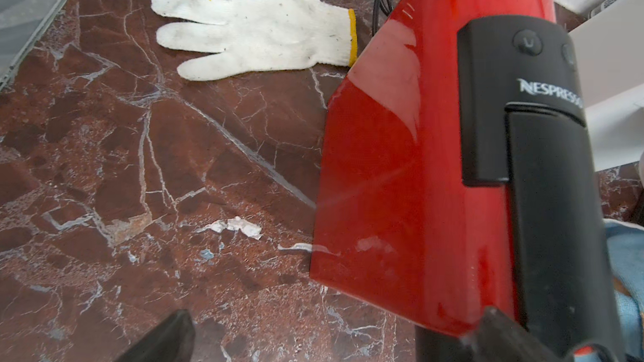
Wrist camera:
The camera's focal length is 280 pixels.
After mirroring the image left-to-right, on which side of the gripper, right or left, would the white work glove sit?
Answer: right
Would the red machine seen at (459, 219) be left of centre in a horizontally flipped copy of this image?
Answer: yes
